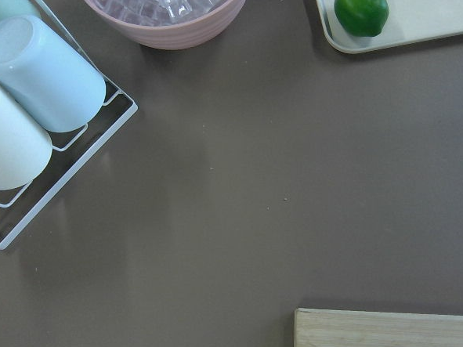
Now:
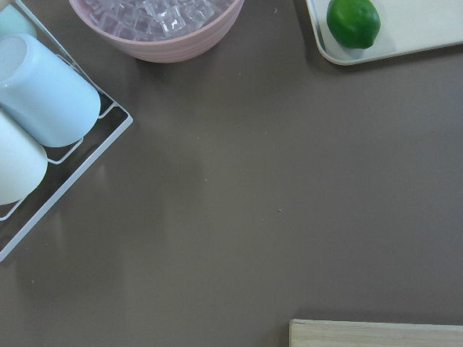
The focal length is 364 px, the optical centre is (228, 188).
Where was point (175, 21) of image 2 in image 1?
[182, 7]
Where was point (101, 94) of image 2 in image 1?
[106, 81]
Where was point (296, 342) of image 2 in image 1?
[301, 331]
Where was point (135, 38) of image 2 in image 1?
[140, 23]
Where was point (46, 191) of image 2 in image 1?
[50, 178]
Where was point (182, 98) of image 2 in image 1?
[188, 86]
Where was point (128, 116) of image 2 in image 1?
[133, 103]
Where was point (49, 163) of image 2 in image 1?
[54, 150]
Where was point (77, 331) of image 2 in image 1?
[81, 319]
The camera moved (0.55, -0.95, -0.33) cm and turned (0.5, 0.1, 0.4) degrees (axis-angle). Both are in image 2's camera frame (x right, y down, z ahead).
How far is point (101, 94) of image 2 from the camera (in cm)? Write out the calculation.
In image 1: (106, 81)
Lens distortion: small
With the camera's turn undone = (106, 81) rotated by (-0.5, -0.1, -0.4) degrees = (105, 85)
Parallax in y = 85 − 94 = -9 px, too small to triangulate
Estimated depth ≈ 44.5 cm
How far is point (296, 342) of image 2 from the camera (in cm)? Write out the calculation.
In image 1: (301, 331)
Lens distortion: small
With the camera's turn undone = (301, 331) rotated by (-0.5, -0.1, -0.4) degrees = (302, 334)
Parallax in y = 334 − 342 = -8 px, too small to triangulate
Estimated depth ≈ 37.0 cm
